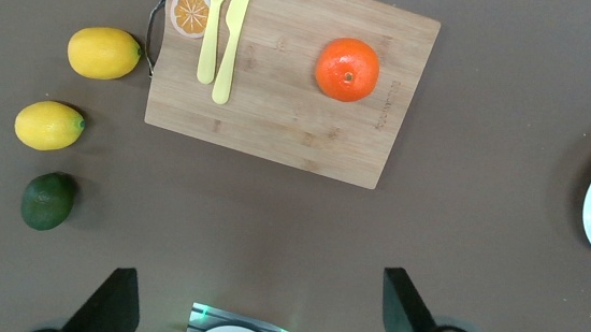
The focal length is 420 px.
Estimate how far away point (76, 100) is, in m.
0.565
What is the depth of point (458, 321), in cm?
65.4
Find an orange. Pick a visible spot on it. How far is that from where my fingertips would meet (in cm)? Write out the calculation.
Where the fingertips would meet: at (262, 277), depth ≈ 16.4 cm
Orange: at (347, 68), depth ≈ 46.4 cm
Ahead = object depth − fingertip depth = 46.4 − 16.4 = 30.0 cm
Right of the fingertips ≈ 7.6 cm
Down from the fingertips ≈ -11.9 cm
Distance = √(ahead² + right² + down²) = √(30.0² + 7.6² + (-11.9)²) = 33.2 cm
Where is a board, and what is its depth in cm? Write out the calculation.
Location: (285, 125)
Edge pixels: (163, 32), (408, 106)
Apparent span = √((408 − 163)² + (106 − 32)²) = 256 px
Actual span ≈ 32.4 cm
Depth = focal length × actual span / apparent span = 420 × 32.4 / 256 = 53.2 cm
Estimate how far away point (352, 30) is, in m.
0.508
